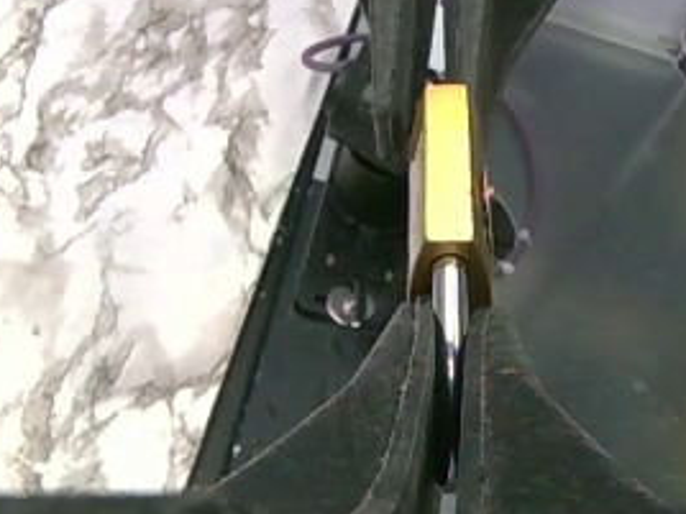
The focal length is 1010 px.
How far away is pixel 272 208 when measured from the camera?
2.239 feet

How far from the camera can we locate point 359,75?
58.5 cm

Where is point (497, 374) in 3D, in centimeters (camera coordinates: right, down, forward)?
(1.7, 1.3, 11.1)

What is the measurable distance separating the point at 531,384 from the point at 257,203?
58.2 centimetres

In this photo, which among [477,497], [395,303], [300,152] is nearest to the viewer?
[477,497]

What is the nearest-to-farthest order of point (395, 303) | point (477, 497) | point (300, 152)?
point (477, 497) → point (395, 303) → point (300, 152)

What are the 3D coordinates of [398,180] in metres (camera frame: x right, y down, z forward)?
(0.036, -0.049, 0.638)

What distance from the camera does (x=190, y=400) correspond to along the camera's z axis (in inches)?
23.35

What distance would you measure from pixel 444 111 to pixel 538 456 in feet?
0.242

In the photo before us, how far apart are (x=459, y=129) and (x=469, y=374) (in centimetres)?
4.9

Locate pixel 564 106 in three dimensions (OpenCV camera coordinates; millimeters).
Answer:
(181, -123, 801)

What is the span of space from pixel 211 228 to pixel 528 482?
58.9 cm

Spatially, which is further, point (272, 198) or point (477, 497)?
point (272, 198)

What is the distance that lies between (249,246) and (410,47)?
0.499 metres

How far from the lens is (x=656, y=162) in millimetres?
785

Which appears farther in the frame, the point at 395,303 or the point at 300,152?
the point at 300,152

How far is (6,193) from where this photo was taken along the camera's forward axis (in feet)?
2.126

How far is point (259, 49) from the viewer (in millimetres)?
765

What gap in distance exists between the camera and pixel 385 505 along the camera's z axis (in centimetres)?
7.8

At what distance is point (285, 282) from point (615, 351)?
0.226 metres

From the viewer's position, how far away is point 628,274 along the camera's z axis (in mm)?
711

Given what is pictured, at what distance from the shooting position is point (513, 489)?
8.2 cm
